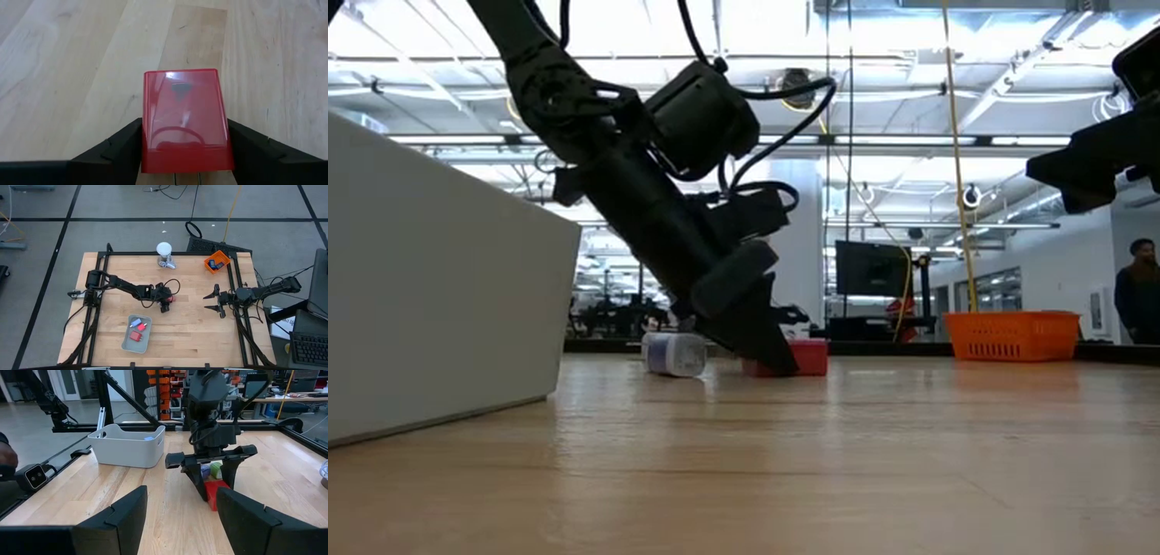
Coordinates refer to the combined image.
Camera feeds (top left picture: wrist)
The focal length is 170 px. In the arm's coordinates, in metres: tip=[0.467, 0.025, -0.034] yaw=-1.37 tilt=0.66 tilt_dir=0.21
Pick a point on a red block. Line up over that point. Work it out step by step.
Red block: at (185, 118)
Going straight down, the gripper lands at: (180, 123)
Error right in the picture ≈ 0.001 m
Error up in the picture ≈ -0.001 m
Picture right, in the arm's axes = (cos(yaw), sin(yaw)) = (cos(-1.37), sin(-1.37)) = (0.199, -0.980)
Picture up, in the arm's axes = (-sin(yaw), cos(yaw)) = (0.980, 0.199)
Move = error right × picture right + error up × picture up = 0.001 × (0.199, -0.980) + (-0.001) × (0.980, 0.199) = (-0.001, -0.001) m
Goal = tip + move = (0.467, 0.025) + (-0.001, -0.001) = (0.466, 0.024) m
Distance to move = √((-0.001)² + (-0.001)²) = 0.001 m
Lined up before moving (within 0.02 m)? 0.001 < 0.02, so yes
